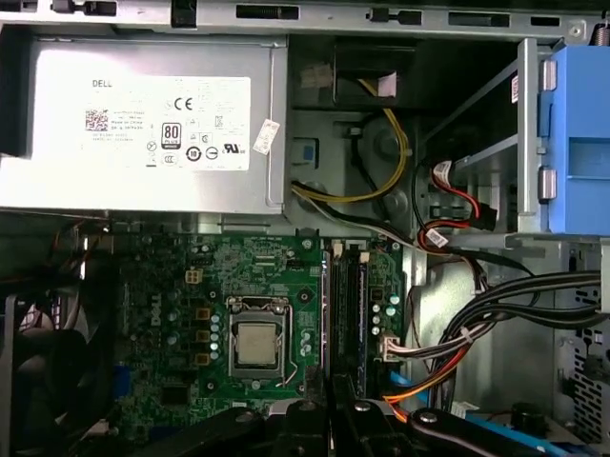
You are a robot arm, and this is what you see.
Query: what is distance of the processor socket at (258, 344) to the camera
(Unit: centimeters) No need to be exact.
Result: About 30 cm from the camera.
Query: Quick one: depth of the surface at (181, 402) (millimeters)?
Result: That's 306 mm.
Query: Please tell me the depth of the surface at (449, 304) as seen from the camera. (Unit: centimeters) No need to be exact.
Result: 33 cm, roughly.
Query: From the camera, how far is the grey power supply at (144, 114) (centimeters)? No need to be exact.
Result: The depth is 17 cm.
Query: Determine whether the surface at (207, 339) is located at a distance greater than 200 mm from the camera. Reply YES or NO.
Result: YES.
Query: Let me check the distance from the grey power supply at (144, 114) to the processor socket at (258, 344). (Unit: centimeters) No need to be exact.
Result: Close to 20 cm.
